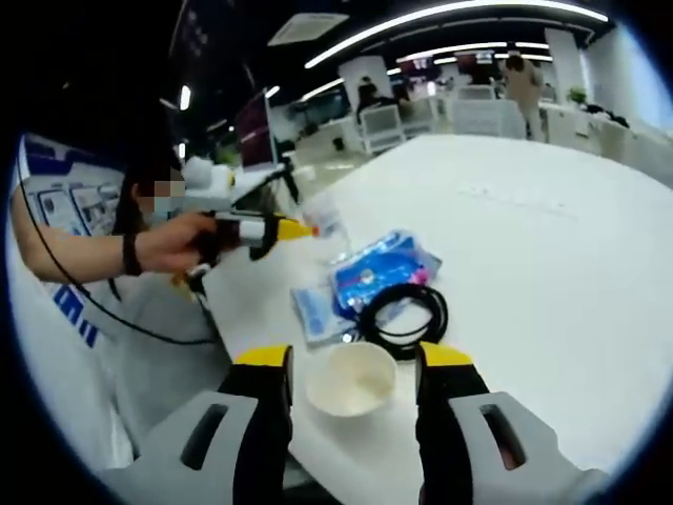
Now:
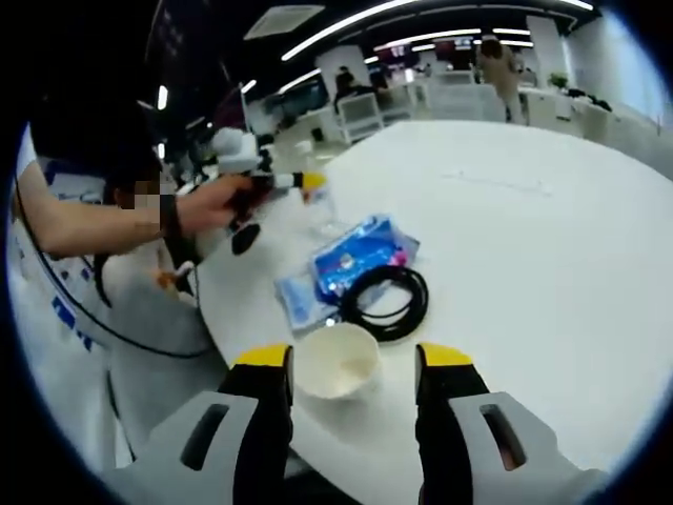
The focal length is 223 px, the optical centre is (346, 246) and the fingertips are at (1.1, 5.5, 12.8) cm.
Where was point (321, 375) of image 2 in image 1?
[333, 392]
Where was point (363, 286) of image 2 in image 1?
[382, 303]
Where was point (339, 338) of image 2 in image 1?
[354, 355]
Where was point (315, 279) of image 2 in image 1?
[334, 292]
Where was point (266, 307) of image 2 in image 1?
[281, 317]
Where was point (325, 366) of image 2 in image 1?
[338, 383]
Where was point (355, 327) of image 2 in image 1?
[372, 345]
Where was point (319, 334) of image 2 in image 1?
[334, 349]
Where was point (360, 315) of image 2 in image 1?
[377, 332]
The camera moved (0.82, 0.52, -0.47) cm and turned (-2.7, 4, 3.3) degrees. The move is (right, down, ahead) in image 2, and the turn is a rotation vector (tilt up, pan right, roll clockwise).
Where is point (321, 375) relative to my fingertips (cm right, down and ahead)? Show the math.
Same point in image 1: (333, 392)
Lens distortion: too large to triangulate
Depth ~ 20.7 cm
Right of the camera ~ -2.7 cm
Down from the camera ~ 13.6 cm
From the fingertips = (right, down, depth) - fingertips = (-2.7, 13.6, 20.7) - (1.1, 5.5, 12.8) = (-3.8, 8.1, 7.9) cm
Would closing now pinch that exact spot? no
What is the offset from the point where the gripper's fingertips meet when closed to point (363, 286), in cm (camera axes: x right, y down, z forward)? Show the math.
Same point in image 1: (382, 303)
Lens distortion: small
With the camera's turn undone = (382, 303) rotated by (2.7, -4, -3.3) degrees = (369, 290)
Disparity in x = 369 - 363 = 6 px, too small to triangulate
Depth ~ 28.8 cm
Right of the camera = (x - centre x) * depth / focal length = (363 - 346) * 28.8 / 223 = 2.2 cm
Down from the camera = (y - centre y) * depth / focal length = (286 - 246) * 28.8 / 223 = 5.2 cm
From the fingertips = (right, down, depth) - fingertips = (2.2, 5.2, 28.8) - (1.1, 5.5, 12.8) = (1.1, -0.3, 16.0) cm
Would closing now pinch that exact spot? no
